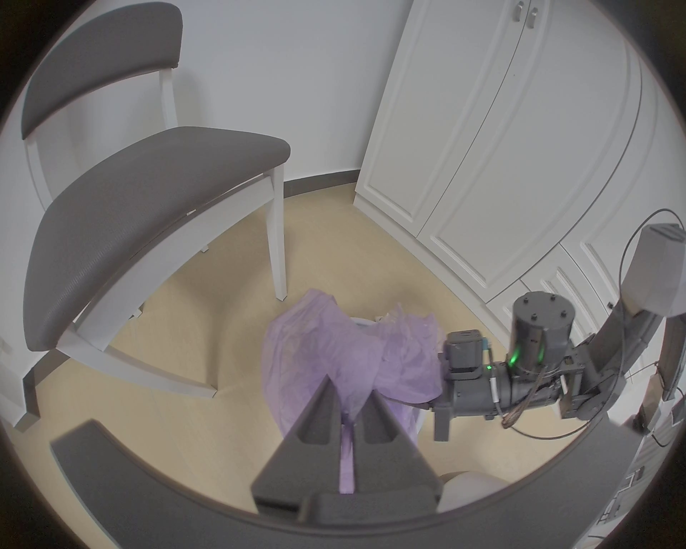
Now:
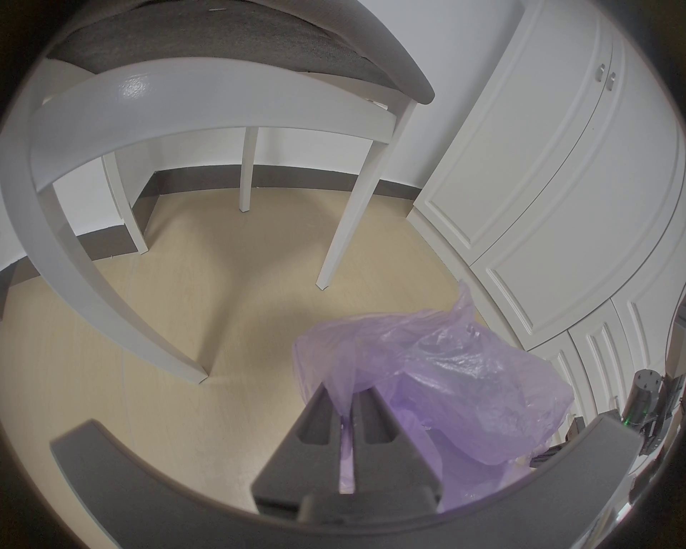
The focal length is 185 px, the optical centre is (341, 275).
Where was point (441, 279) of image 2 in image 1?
[392, 255]
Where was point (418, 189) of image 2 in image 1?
[358, 172]
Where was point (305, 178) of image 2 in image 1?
hidden
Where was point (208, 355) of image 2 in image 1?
[213, 376]
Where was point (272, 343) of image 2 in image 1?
[254, 353]
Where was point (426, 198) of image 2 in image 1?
[364, 183]
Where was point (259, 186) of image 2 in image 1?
hidden
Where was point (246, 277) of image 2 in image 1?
[222, 309]
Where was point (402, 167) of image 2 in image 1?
[341, 155]
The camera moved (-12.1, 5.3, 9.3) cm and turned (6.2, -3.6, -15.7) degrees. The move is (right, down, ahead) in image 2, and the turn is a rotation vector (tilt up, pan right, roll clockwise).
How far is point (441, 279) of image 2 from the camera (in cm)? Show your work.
Same point in image 1: (392, 255)
Lens distortion: too large to triangulate
Estimated depth ≈ 68.1 cm
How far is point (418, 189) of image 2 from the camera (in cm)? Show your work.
Same point in image 1: (358, 172)
Lens distortion: too large to triangulate
Estimated depth ≈ 105.7 cm
